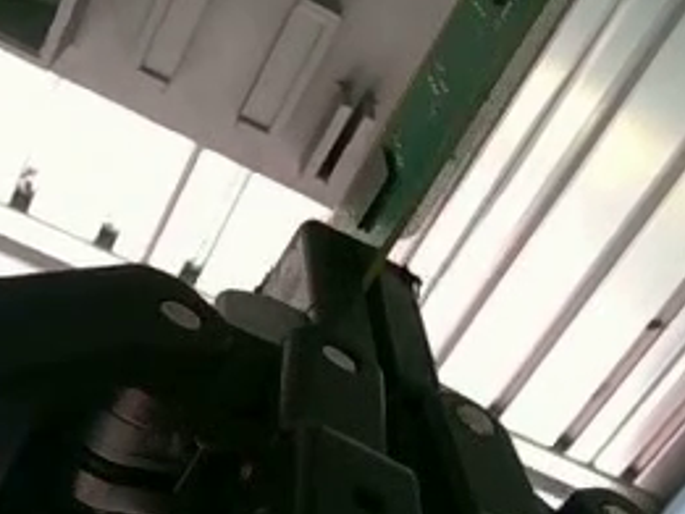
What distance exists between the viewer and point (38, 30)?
1.268 ft

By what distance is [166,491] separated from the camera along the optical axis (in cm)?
11.2

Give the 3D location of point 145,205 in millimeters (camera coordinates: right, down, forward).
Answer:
(-85, -22, 450)

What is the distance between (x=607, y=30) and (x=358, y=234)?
0.279 meters

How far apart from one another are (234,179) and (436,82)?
280 mm

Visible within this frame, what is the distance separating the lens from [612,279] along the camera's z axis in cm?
46.8

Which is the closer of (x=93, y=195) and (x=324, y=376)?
(x=324, y=376)

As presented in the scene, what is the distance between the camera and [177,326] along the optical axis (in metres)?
0.115

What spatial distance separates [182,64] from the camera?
16.13 inches

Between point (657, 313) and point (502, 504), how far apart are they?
15.14 inches

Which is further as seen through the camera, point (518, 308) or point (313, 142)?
point (518, 308)

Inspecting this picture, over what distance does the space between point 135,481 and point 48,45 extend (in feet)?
0.953

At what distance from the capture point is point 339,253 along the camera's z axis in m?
0.160

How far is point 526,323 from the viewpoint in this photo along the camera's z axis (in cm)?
47.8

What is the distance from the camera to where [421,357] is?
0.144 metres

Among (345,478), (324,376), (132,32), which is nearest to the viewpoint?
(345,478)

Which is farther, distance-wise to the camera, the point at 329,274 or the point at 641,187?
the point at 641,187

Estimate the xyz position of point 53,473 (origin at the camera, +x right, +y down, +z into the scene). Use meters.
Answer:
(-0.031, 0.023, 0.107)

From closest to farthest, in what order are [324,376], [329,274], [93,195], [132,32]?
[324,376]
[329,274]
[132,32]
[93,195]

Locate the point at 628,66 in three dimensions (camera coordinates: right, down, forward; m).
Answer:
(0.112, -0.074, 0.426)

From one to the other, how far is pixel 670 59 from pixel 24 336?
0.371 meters

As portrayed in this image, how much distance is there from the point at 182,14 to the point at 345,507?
33.3 cm

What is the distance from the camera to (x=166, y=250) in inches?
18.10
